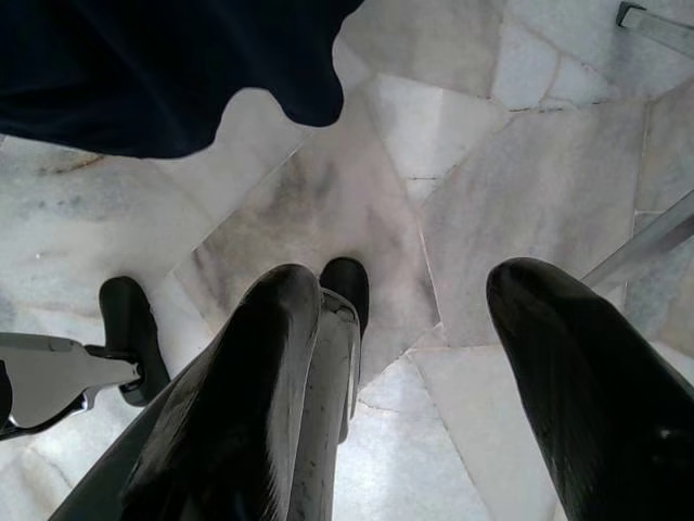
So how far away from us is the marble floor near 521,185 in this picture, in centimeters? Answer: 61.3 centimeters.
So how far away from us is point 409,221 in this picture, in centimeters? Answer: 62.4 centimeters.
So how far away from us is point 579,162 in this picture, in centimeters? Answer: 60.7 centimeters.
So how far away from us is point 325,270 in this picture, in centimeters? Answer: 62.0 centimeters.
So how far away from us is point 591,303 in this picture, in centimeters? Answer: 7.3 centimeters.
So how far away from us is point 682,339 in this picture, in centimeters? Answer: 61.8 centimeters.
